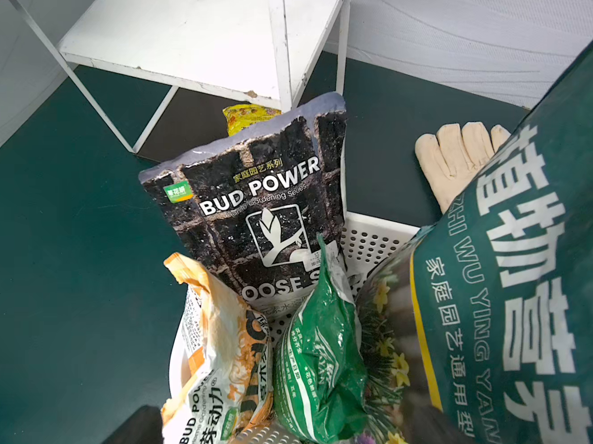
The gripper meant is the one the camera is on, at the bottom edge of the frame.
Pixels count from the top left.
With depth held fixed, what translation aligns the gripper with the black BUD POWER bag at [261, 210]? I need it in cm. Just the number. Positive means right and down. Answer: [-1.9, +0.0]
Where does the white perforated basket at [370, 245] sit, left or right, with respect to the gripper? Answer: right
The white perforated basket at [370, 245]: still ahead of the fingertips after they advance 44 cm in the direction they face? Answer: Nope.
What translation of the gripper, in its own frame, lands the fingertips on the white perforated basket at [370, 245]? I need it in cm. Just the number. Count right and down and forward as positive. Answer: [+10.4, +6.2, +26.1]
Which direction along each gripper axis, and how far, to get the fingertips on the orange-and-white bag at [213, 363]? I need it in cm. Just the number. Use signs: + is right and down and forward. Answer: [-4.5, +6.3, +8.6]
